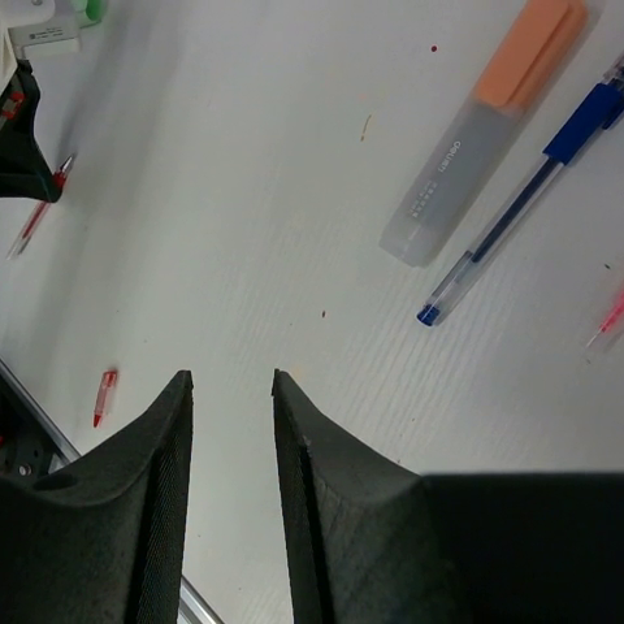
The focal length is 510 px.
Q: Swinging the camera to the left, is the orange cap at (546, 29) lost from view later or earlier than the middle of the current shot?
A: earlier
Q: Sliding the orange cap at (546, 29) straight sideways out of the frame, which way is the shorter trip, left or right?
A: right
